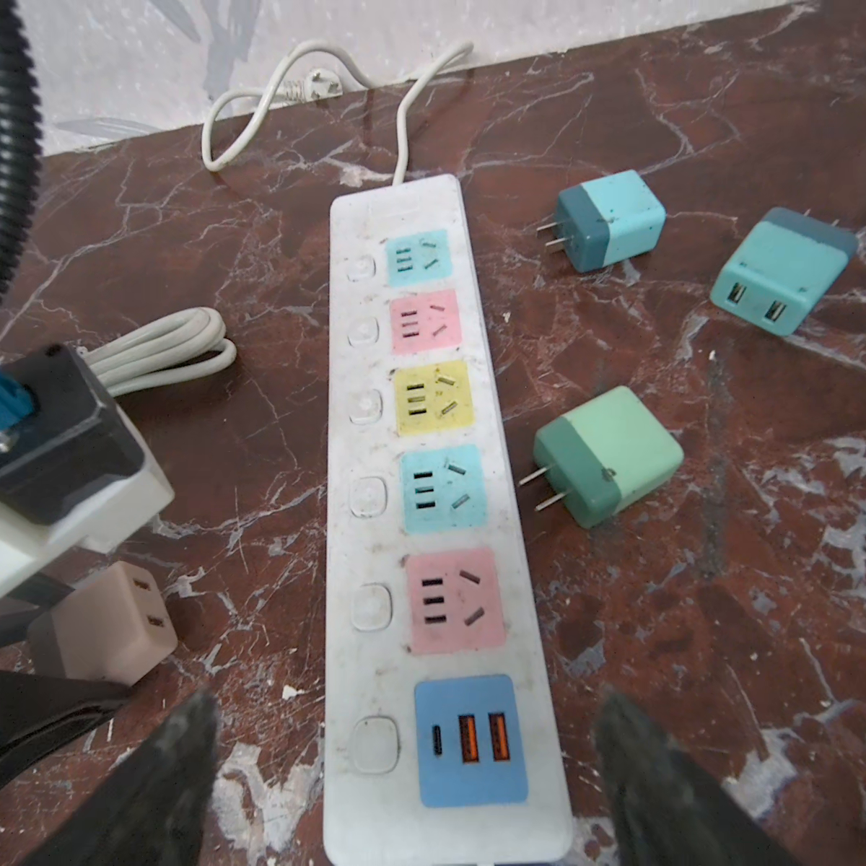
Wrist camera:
> To increase the gap between the white power strip and the green plug cube @ [608, 452] by moving only the white power strip, do I sweep it left or right in the image?
(a) left
(b) right
(a)
> To check whether a tray fits between them, you run a ruler from the green plug cube @ [608, 452] toward the white power strip. Which way in the picture does it point, left or right?
(a) right
(b) left
(b)
> Suppose the teal plug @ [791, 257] gets flicked horizontally so it leaves the picture as soon as possible. Does it go left or right?
(a) left
(b) right
(b)
> From the camera's view, if a tape measure were pulled out from the gripper to reach the teal plug, which way would it extend, left or right?
(a) left
(b) right
(b)
